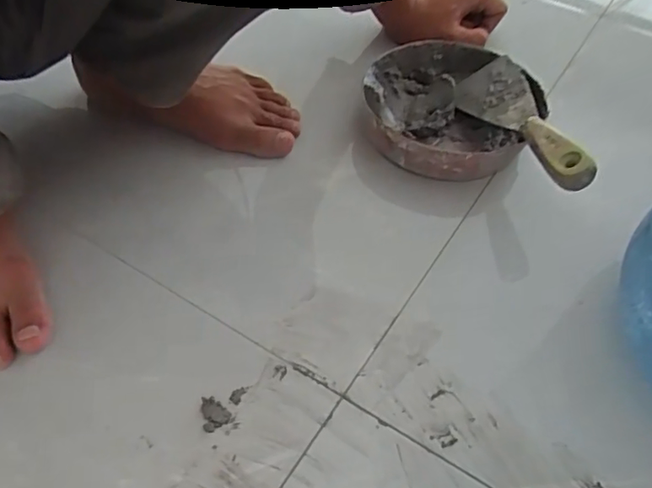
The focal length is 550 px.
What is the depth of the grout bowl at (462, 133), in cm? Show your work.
Edge pixels: (371, 139), (524, 139)
Actual size across the line of sight ~ 15.6 cm
Apparent size = 524 - 371 = 153 px
Distance from the camera = focal length * actual size / apparent size = 550 * 15.6 / 153 = 56.1 cm
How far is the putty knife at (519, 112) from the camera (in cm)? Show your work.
Edge pixels: (462, 79), (594, 178)
Actual size across the line of sight ~ 15.3 cm
Apparent size = sqrt((594 - 462)**2 + (178 - 79)**2) = 165 px
Distance from the camera = focal length * actual size / apparent size = 550 * 15.3 / 165 = 51.0 cm
